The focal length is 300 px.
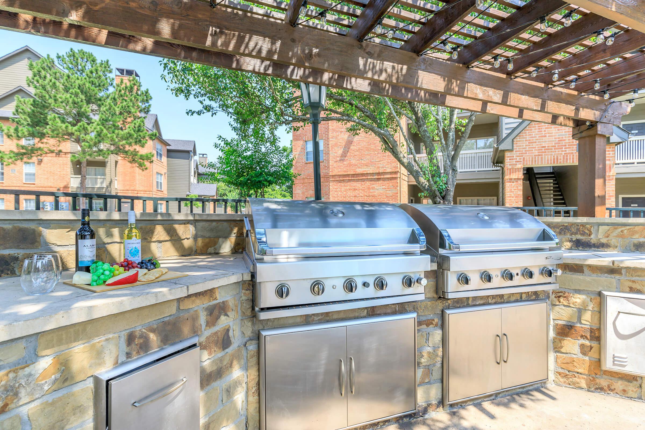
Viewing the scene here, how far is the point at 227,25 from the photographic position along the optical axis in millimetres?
1998

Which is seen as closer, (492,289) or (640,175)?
(492,289)

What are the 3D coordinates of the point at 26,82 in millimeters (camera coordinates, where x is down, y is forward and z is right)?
(-5406, 12461, -12127)

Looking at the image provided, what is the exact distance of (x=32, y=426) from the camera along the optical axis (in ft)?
3.05

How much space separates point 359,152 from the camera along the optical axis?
11.4 metres

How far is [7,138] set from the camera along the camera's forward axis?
446 inches

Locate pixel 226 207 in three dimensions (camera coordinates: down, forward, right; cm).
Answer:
(-8, 314, -100)

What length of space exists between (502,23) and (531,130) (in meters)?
7.94

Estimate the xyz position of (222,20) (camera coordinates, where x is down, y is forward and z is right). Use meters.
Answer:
(-1.27, 1.99, -0.65)

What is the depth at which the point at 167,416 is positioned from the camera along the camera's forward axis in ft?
4.27

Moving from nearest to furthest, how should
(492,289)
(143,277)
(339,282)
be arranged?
(143,277) < (339,282) < (492,289)

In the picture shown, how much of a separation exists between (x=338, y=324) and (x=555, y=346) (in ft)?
6.80

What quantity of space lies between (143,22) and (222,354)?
197 cm

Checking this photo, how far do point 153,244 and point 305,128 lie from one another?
10.9m

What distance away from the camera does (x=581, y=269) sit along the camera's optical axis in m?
2.52

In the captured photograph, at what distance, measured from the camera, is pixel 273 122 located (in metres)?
6.21

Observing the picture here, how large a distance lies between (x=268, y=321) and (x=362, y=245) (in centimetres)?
76

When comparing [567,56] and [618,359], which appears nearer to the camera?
[618,359]

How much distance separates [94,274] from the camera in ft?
4.45

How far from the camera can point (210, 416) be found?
1565 mm

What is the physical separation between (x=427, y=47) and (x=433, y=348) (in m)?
2.31

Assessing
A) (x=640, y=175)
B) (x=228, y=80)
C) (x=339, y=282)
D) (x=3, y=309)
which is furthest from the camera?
(x=640, y=175)

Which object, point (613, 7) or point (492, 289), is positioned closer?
point (613, 7)
